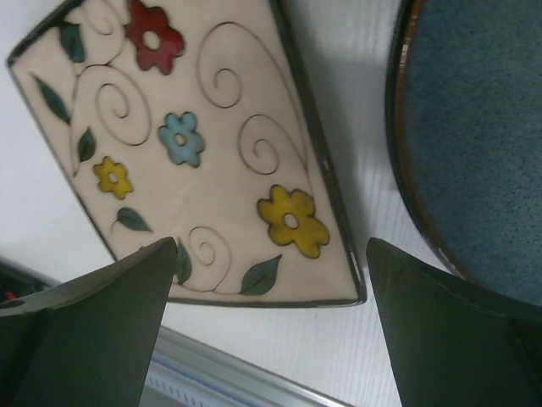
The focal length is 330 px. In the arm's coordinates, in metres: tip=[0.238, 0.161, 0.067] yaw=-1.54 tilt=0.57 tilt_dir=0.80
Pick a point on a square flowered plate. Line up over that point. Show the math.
Square flowered plate: pixel (174, 114)
Spot straight below the gripper: (303, 204)
Error right in the image ≈ -0.089 m
Error up in the image ≈ 0.043 m
Image right, in the arm's axes = (cos(yaw), sin(yaw)) = (cos(-1.54), sin(-1.54)) = (0.031, -1.000)
Image up, in the arm's axes = (-sin(yaw), cos(yaw)) = (1.000, 0.031)
Move = error right × image right + error up × image up = -0.089 × (0.031, -1.000) + 0.043 × (1.000, 0.031) = (0.040, 0.090) m
Goal = tip + move = (0.238, 0.161) + (0.040, 0.090) = (0.278, 0.251) m
Length of the move = √(0.040² + 0.090²) = 0.098 m
Already lined up (within 0.02 m)? 0.098 ≥ 0.02, so no
